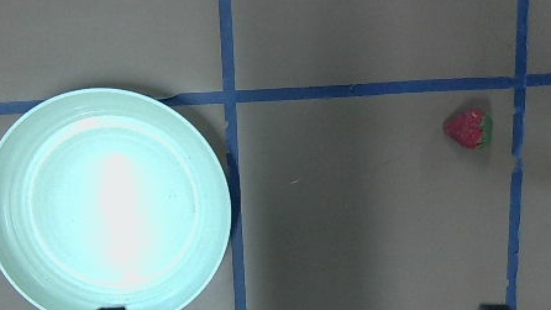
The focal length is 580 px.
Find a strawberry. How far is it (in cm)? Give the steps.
Pixel: (467, 127)
Opposite edges: (456, 115), (488, 142)
Size in the image = sqrt((488 - 456)^2 + (142 - 115)^2) = 42 px
Physical size ≈ 3.3 cm
Distance from the camera = focal length * physical size / size in the image = 580 * 3.3 / 42 = 45.6 cm
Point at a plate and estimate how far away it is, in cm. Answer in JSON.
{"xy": [105, 203], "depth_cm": 47.8}
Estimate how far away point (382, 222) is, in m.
0.494
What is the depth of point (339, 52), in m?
0.465
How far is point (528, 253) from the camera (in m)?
0.504
